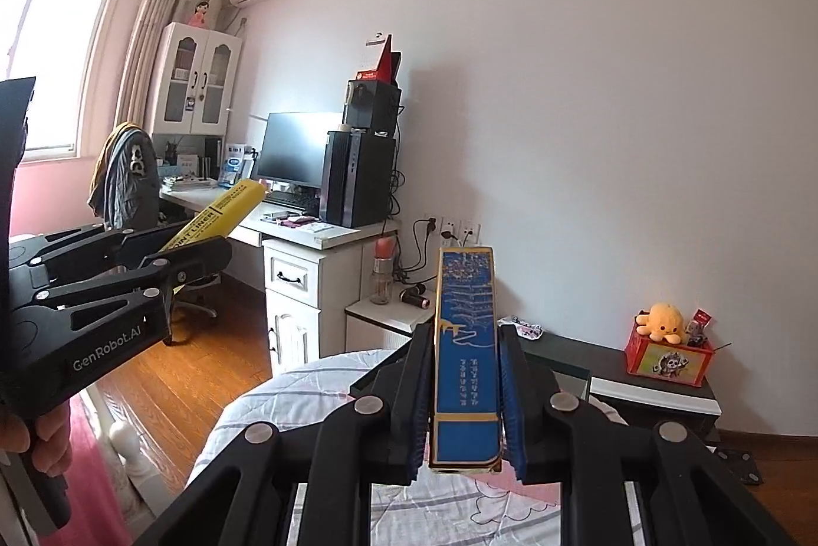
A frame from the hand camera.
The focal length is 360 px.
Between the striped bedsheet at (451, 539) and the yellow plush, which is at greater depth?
The yellow plush
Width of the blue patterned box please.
Approx. 0.017 metres
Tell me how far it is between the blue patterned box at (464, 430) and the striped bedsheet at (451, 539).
Approx. 0.298 metres
